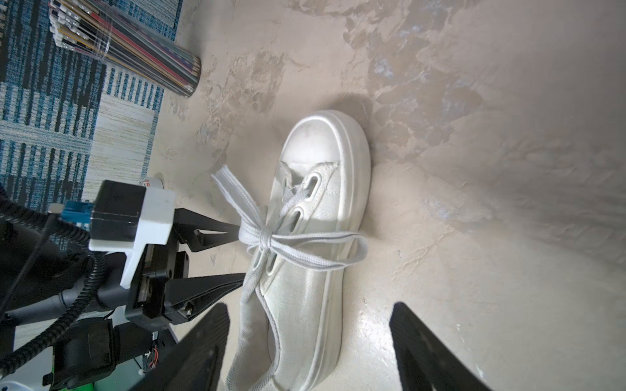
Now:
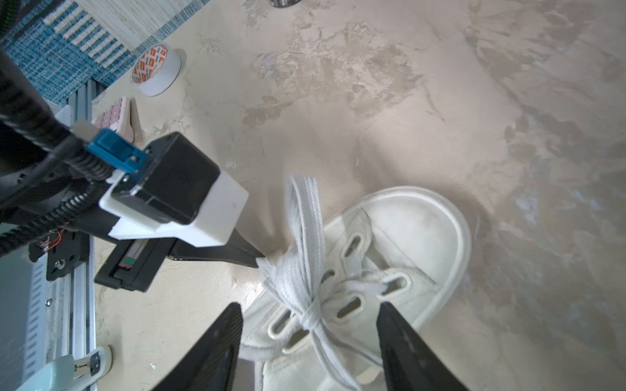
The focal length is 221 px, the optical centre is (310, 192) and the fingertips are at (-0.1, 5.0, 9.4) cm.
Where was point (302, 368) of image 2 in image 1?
[284, 275]
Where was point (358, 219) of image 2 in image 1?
[280, 169]
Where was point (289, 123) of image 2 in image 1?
[235, 157]
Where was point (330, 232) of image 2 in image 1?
[274, 191]
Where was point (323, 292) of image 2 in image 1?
[273, 224]
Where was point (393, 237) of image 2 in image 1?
[298, 159]
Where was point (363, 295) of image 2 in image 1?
[298, 206]
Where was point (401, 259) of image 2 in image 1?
[308, 167]
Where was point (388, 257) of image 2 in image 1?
[303, 173]
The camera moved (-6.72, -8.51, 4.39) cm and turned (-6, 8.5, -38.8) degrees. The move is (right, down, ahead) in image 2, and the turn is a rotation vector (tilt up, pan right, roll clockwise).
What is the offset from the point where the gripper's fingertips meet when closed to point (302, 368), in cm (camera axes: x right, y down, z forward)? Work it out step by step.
Same point in image 1: (284, 275)
Lens distortion: small
Corrected for the turn = (284, 275) rotated by (6, -8.5, 38.8) degrees = (213, 209)
Parallax in y = 209 - 368 = -159 px
Pixels from centre = 209 - 192 = 17 px
Depth = (focal length · move down - pixels from centre · move ahead) / parallax = (221 · (-8.51) - 17 · 4.39) / (-159) = (-1880.71 - 74.63) / (-159) = -1955.34 / (-159) = 12.3 cm
Right of the camera ≈ -0.4 cm
Down from the camera ≈ 9.2 cm
From the fingertips = (right, down, depth) - fingertips = (-0.4, 9.2, 12.3) - (-0.1, 5.0, 9.4) = (-0.3, 4.2, 2.9) cm
Between the fingers? no
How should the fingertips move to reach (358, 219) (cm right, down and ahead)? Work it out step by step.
Same point in image 1: (280, 169)
Lens distortion: small
Corrected for the turn = (280, 169) rotated by (6, -8.5, 38.8) degrees = (277, 121)
Parallax in y = 121 - 219 = -98 px
Pixels from centre = 121 - 192 = -71 px
Depth = (focal length · move down - pixels from centre · move ahead) / parallax = (221 · (-8.51) - (-71) · 4.39) / (-98) = (-1880.71 - (-311.69)) / (-98) = -1569.02 / (-98) = 16.0 cm
Right of the camera ≈ 3.5 cm
Down from the camera ≈ 1.8 cm
From the fingertips = (right, down, depth) - fingertips = (3.5, 1.8, 16.0) - (-0.1, 5.0, 9.4) = (3.6, -3.2, 6.6) cm
Between the fingers? no
